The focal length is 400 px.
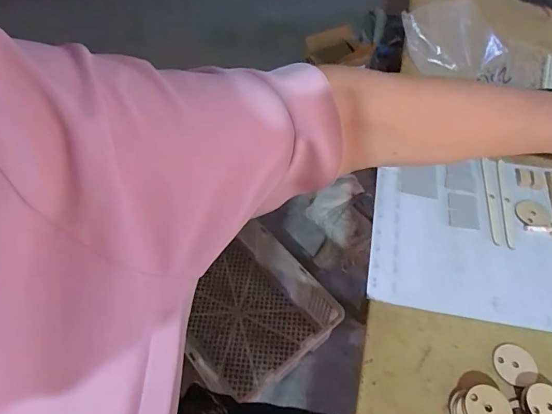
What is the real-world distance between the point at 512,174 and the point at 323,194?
2.058 feet

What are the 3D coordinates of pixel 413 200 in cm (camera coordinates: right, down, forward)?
(15.3, -0.8, 43.9)

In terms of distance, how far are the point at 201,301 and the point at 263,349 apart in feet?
0.757

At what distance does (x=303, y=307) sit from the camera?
1.141m

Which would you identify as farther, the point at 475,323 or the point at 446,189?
the point at 446,189

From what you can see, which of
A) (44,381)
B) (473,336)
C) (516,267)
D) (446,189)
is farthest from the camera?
(446,189)

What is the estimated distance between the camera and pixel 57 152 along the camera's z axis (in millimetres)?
179

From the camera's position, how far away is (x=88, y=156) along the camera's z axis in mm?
188

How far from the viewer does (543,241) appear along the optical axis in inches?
15.81

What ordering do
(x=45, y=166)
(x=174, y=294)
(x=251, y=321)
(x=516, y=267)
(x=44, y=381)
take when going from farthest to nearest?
(x=251, y=321)
(x=516, y=267)
(x=174, y=294)
(x=44, y=381)
(x=45, y=166)

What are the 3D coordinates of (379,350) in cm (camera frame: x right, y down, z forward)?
(9.0, 12.5, 34.2)

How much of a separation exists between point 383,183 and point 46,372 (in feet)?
1.169

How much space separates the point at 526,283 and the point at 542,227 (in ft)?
0.239

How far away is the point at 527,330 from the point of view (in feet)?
1.139

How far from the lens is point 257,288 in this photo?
3.859 ft

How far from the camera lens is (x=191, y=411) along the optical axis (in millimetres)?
455

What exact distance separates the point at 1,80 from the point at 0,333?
0.114m

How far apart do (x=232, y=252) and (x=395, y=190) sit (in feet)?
2.723

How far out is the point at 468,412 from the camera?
30.1 cm

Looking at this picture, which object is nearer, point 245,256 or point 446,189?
point 446,189

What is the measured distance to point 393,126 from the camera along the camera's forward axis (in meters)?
0.308

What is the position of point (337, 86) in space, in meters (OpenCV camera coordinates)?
(0.045, -0.089, 0.294)
